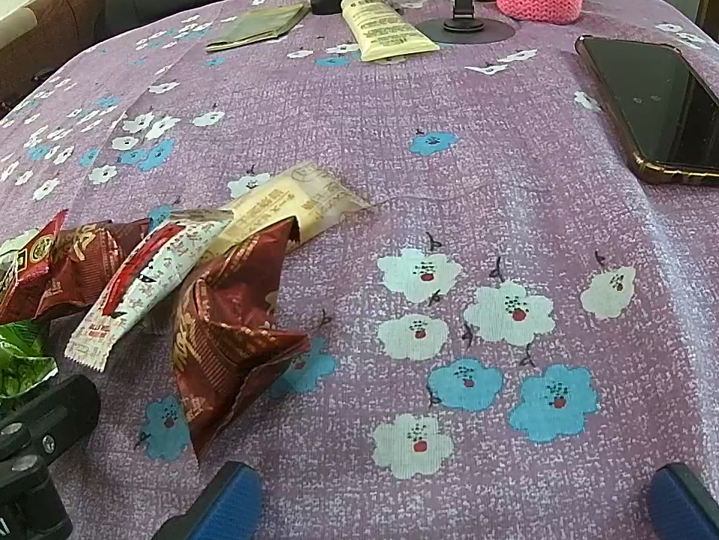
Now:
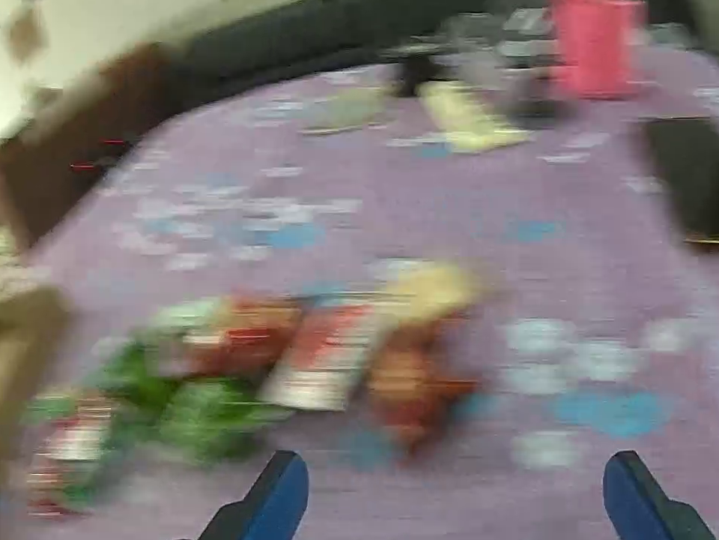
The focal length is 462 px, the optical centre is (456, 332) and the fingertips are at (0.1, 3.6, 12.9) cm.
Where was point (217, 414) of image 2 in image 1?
[5, 372]
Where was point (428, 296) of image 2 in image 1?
[257, 213]
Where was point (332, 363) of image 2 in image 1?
[124, 303]
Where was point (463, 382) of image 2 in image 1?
[294, 336]
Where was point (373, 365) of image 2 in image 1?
[170, 307]
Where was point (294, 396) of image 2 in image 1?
[84, 348]
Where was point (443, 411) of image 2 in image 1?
[262, 380]
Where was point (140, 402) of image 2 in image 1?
out of view
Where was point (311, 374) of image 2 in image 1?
[104, 319]
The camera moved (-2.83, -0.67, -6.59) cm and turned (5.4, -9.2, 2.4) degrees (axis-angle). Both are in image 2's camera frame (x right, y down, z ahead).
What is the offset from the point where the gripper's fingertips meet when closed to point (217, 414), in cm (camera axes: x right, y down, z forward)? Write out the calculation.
Same point in image 1: (5, 372)
Lens distortion: too large to triangulate
Depth by eye ≈ 18.9 cm
Right of the camera ≈ -11.0 cm
Down from the camera ≈ 3.8 cm
Offset = (right, down, depth) − fingertips = (-11.0, 3.8, 18.9) − (0.1, 3.6, 12.9) = (-11.1, 0.2, 6.0) cm
Would closing now pinch that exact spot? no
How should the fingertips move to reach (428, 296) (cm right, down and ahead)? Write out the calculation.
Same point in image 1: (257, 213)
Lens distortion: too large to triangulate
Depth by eye ≈ 23.6 cm
Right of the camera = (x − centre x) × depth ÷ focal length = (428 − 456) × 23.6 ÷ 462 = -1.4 cm
Down from the camera = (y − centre y) × depth ÷ focal length = (296 − 332) × 23.6 ÷ 462 = -1.8 cm
Offset = (right, down, depth) − fingertips = (-1.4, -1.8, 23.6) − (0.1, 3.6, 12.9) = (-1.5, -5.4, 10.7) cm
Would closing now pinch that exact spot? no
